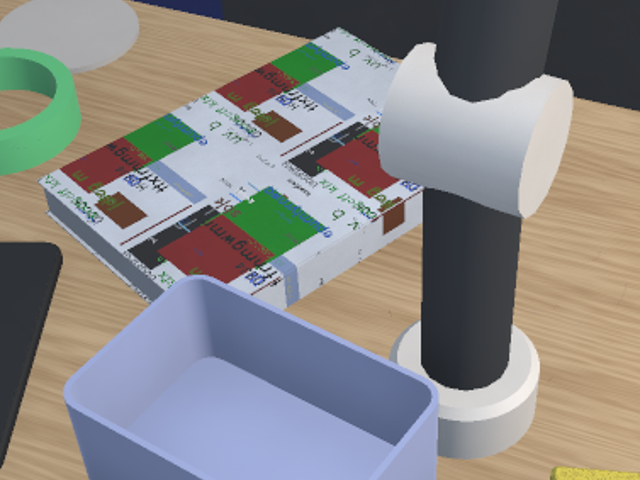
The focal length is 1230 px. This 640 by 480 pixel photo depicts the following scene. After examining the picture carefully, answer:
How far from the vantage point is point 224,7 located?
1.226 meters

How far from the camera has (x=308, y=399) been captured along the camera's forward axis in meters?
0.579

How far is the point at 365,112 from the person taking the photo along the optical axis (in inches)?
28.18

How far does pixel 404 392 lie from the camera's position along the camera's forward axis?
1.734 feet

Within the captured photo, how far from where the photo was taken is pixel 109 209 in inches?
26.04

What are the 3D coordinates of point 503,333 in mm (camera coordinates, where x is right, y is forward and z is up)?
(79, 524, -40)

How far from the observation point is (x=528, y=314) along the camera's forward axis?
62.1 cm

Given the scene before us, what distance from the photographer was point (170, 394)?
1.932 ft

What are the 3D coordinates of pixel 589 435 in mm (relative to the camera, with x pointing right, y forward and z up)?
(125, 561, -90)

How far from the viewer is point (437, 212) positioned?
0.480 m

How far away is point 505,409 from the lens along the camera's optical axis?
0.534 meters

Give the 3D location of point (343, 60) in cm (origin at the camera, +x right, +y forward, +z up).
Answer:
(1.5, 75.6, 10.8)
